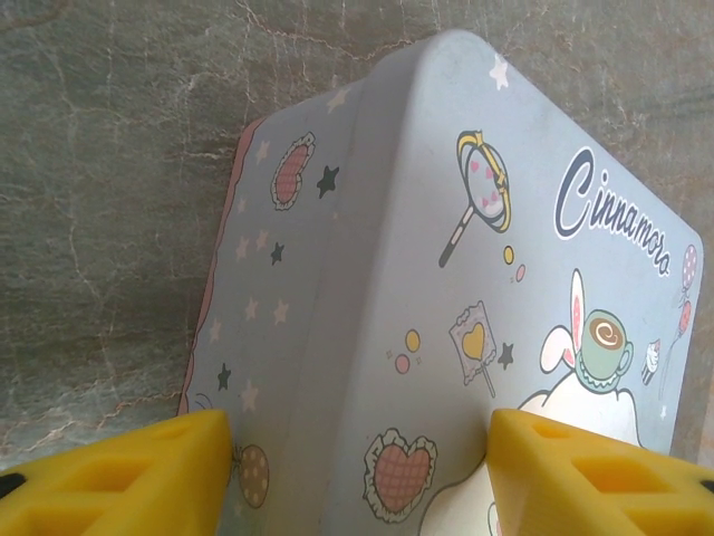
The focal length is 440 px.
Along the camera's viewing axis, the tin at <424, 279> is 75 mm out.
Between the spot at <675, 487> and the spot at <565, 68>, the more distant from the lens is the spot at <565, 68>.
The depth of the spot at <268, 250> is 98 mm.
